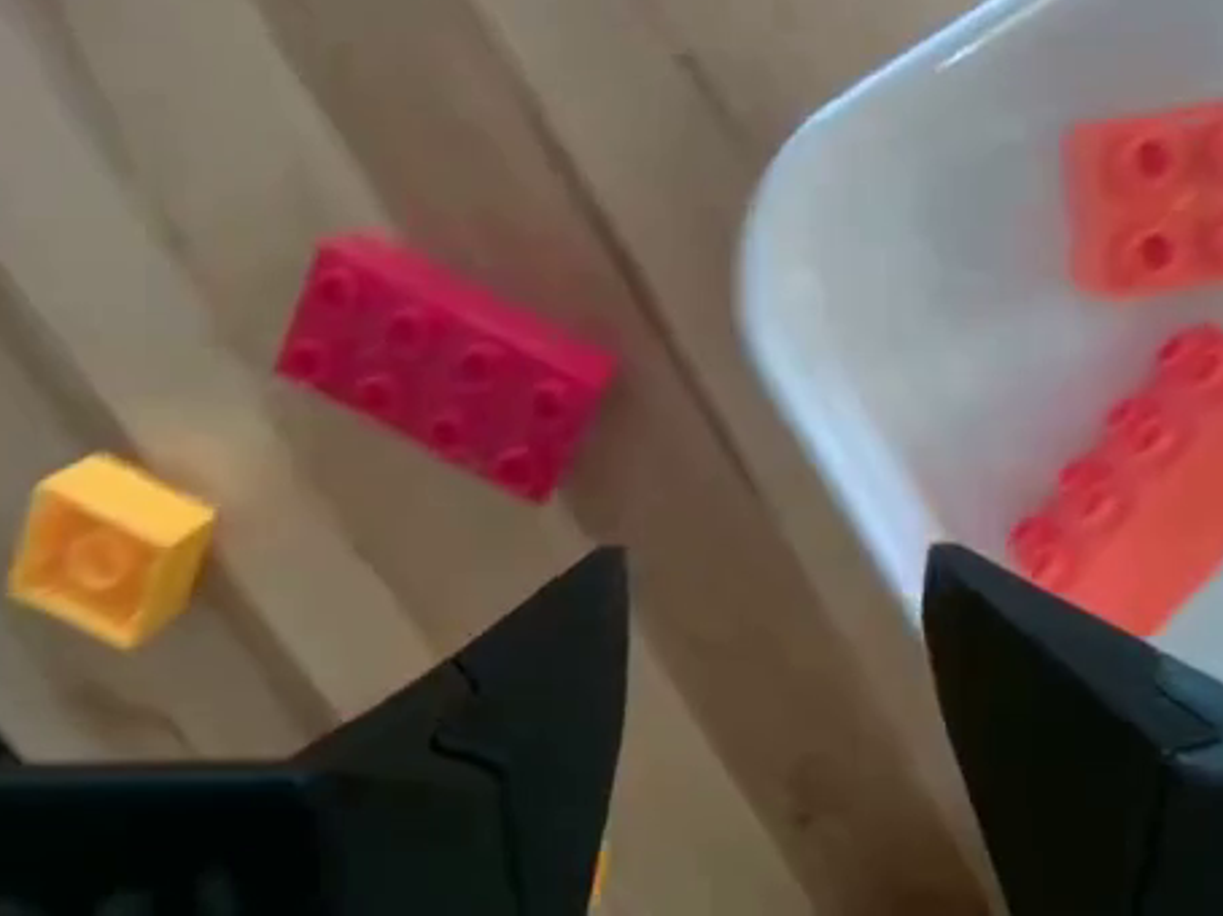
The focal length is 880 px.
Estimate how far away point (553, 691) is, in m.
0.073
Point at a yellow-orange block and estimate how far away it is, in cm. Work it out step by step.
Position in the image: (114, 534)
Opposite edges: (75, 624), (145, 475)
Span in the image = √((145 - 75)² + (624 - 475)²) = 165 px
Physical span ≈ 3.8 cm
Distance = focal length × physical span / span in the image = 880 × 3.8 / 165 = 20.3 cm
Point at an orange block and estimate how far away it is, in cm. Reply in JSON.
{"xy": [1221, 432], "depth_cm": 15.7}
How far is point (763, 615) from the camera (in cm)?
21.7
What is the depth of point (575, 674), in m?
0.078
